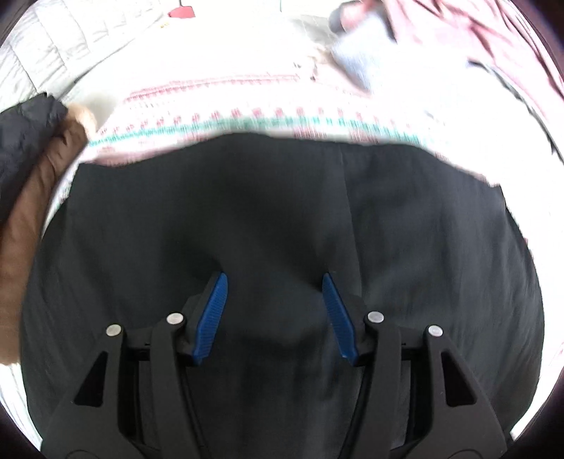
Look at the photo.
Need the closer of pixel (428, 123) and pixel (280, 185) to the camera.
pixel (280, 185)
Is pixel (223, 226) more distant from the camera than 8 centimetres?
yes
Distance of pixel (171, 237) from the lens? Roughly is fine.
around 14 centimetres
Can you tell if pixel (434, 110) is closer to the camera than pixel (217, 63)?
yes
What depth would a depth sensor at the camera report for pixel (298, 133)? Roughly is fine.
around 24 centimetres
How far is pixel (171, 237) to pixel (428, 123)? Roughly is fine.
around 33 centimetres
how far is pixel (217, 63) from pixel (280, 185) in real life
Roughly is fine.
around 34 centimetres
